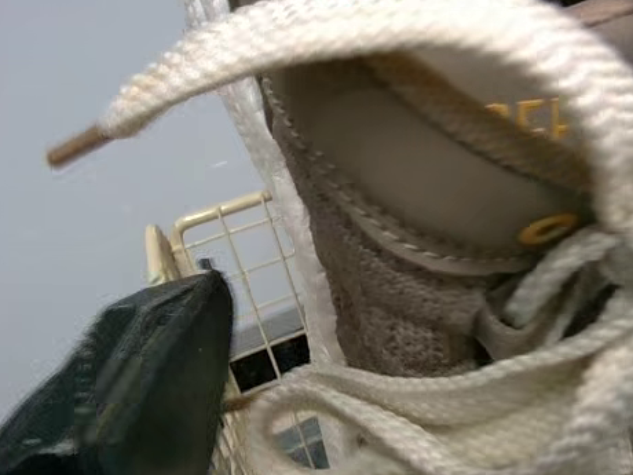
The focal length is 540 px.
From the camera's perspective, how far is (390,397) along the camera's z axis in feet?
0.30

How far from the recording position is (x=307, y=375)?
0.11 m

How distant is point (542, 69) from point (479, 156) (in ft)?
0.05

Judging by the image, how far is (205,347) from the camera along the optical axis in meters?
0.08

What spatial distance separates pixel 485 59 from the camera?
0.196ft

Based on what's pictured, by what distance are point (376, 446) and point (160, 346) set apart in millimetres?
48

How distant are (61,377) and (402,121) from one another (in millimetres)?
52

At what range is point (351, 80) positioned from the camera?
7.3 cm

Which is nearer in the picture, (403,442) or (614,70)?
(614,70)

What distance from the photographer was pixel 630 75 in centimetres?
6.0

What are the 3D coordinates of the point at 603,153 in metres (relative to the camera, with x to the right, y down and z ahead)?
(0.034, -0.010, 0.061)

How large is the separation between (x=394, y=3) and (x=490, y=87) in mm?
15

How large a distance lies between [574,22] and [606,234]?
2.7 centimetres

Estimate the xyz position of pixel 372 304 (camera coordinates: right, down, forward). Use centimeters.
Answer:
(1.0, 1.2, 9.3)

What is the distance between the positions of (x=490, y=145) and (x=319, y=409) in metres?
0.06

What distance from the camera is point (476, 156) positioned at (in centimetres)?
7.1

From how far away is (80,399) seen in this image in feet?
0.21

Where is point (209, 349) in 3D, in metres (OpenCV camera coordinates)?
(-0.016, 0.017, 0.084)

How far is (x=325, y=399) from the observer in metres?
0.10

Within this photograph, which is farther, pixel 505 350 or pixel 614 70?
pixel 505 350
